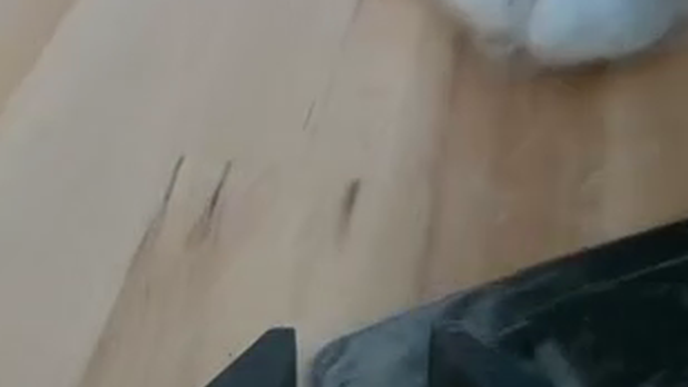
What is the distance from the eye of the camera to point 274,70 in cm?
16.9

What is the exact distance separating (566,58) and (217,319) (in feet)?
0.30

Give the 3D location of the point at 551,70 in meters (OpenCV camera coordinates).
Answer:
(0.047, -0.028, 0.170)

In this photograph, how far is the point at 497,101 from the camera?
163 mm

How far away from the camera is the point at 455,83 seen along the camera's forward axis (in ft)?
0.55

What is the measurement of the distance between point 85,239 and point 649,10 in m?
0.12

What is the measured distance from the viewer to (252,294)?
0.13 m

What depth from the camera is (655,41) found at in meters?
0.18

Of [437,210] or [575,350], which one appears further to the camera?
[437,210]

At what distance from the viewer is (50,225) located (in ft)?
0.46

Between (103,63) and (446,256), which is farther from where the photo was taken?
(103,63)

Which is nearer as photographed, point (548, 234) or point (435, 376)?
point (435, 376)

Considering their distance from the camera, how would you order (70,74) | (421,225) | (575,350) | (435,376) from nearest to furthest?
(435,376) → (575,350) → (421,225) → (70,74)

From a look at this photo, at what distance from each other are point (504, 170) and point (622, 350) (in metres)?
0.04

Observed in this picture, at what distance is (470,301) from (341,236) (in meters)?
0.03

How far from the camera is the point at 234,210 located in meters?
0.14

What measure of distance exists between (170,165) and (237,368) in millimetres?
73

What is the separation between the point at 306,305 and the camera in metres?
0.13

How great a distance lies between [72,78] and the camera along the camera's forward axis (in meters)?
0.17

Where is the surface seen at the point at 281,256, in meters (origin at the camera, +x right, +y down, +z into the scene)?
(-0.012, 0.012, 0.137)

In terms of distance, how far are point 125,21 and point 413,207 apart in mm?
89

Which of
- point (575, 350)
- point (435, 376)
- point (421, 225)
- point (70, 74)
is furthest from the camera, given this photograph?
point (70, 74)

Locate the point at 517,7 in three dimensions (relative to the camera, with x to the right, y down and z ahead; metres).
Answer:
(0.036, -0.039, 0.155)
